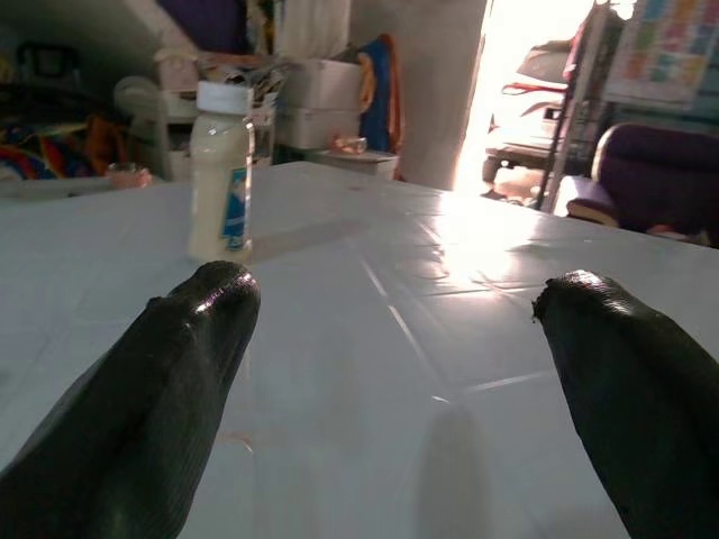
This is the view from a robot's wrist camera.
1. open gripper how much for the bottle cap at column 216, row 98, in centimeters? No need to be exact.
2 centimeters
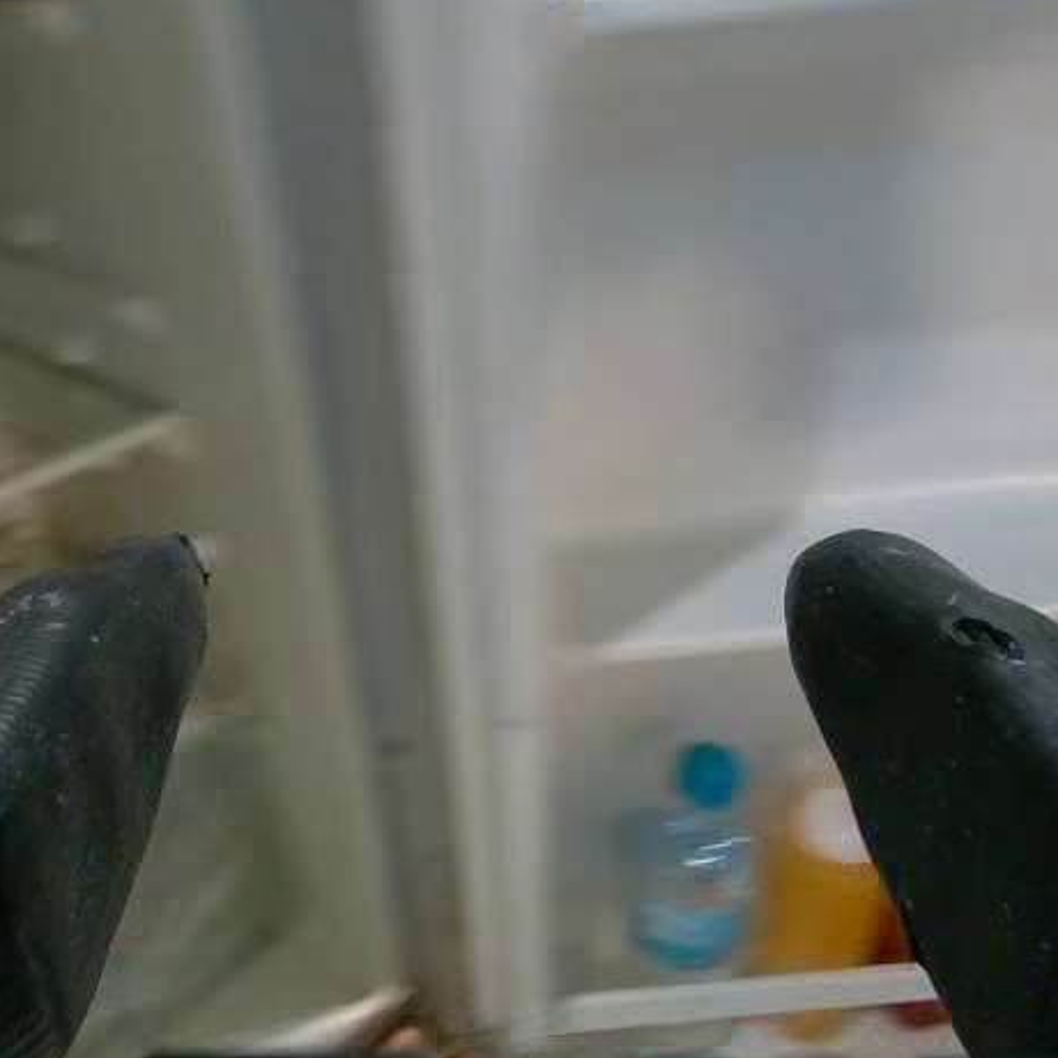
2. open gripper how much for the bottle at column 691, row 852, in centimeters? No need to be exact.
6 centimeters
